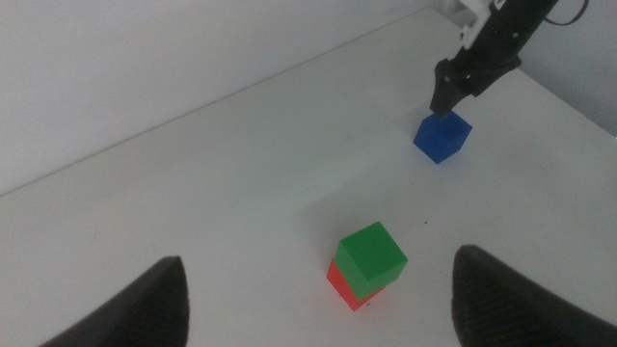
Ignore everything else; how wide is the green cube at (369, 258)?
A) 3.0 cm
B) 6.5 cm
C) 30.0 cm
D) 14.0 cm
B) 6.5 cm
Do you know how wide the blue cube at (444, 130) is?
A) 6.8 cm
B) 11.7 cm
A) 6.8 cm
depth from camera for the green cube at (369, 258)
A) 121.8 cm
B) 206.6 cm
C) 71.8 cm
D) 42.4 cm
D) 42.4 cm
In this picture, how far from the camera is the blue cube at (444, 130)?
A) 95.9 cm
B) 61.3 cm
B) 61.3 cm
